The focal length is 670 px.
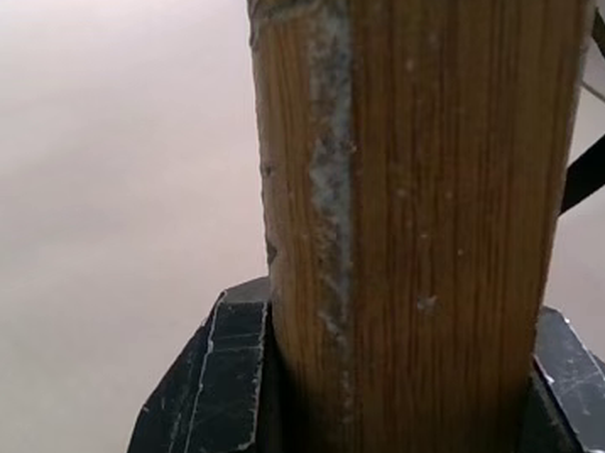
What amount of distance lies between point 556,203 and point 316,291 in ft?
0.08

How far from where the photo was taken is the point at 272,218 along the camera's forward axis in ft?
0.23

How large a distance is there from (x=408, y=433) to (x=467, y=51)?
0.130ft

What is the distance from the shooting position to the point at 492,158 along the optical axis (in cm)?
6.2

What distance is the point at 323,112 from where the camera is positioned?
0.06 metres

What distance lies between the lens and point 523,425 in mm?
72

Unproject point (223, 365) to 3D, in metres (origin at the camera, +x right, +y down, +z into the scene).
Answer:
(-0.009, 0.015, 0.073)

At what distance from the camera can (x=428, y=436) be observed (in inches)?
2.80

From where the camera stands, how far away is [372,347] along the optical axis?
2.58 inches

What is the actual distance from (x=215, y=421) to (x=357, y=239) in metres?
0.02

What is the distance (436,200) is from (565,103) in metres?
0.01

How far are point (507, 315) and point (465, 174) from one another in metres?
0.02

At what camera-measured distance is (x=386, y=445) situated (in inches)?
2.78

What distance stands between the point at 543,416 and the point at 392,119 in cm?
3.4

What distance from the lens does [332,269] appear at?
63 millimetres

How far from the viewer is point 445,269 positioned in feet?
0.21

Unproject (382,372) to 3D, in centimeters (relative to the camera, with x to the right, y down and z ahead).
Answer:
(0.8, 1.5, 6.7)

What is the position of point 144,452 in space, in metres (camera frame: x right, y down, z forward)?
(-0.015, 0.022, 0.063)
